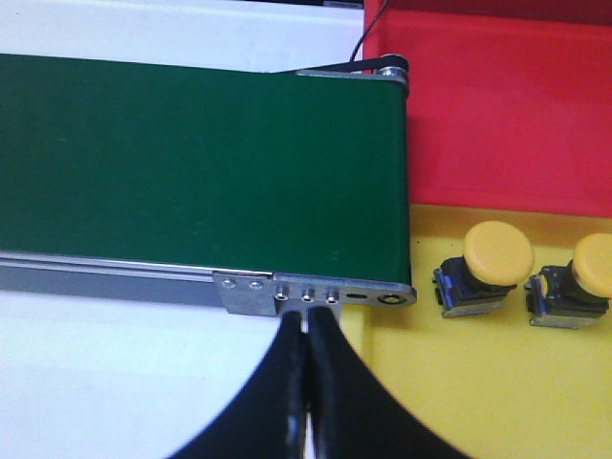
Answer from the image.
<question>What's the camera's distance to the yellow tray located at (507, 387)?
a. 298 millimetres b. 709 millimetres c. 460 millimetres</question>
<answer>a</answer>
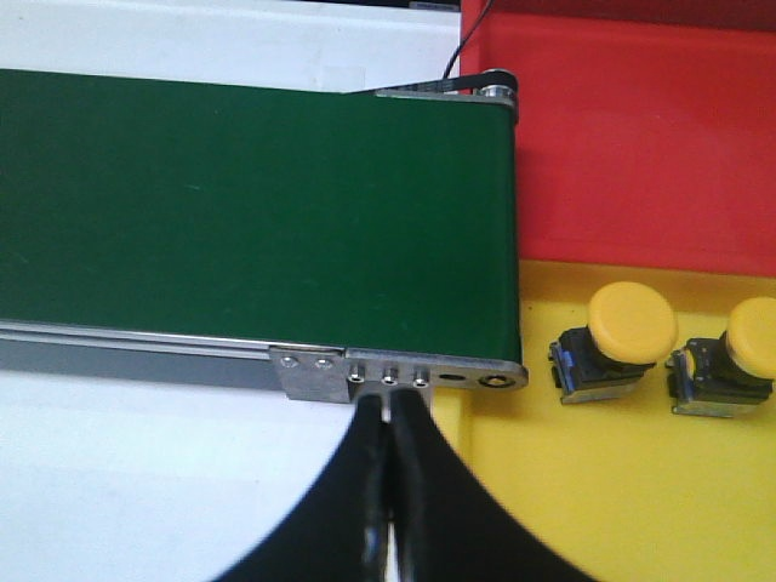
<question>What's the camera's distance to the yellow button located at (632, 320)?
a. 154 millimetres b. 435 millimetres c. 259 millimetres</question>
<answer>c</answer>
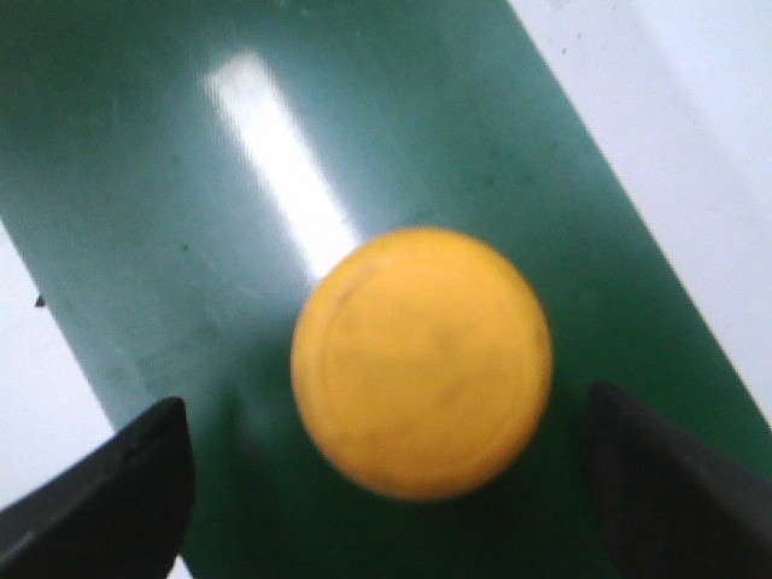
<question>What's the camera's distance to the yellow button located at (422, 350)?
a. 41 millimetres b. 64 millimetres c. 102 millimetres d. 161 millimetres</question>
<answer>c</answer>
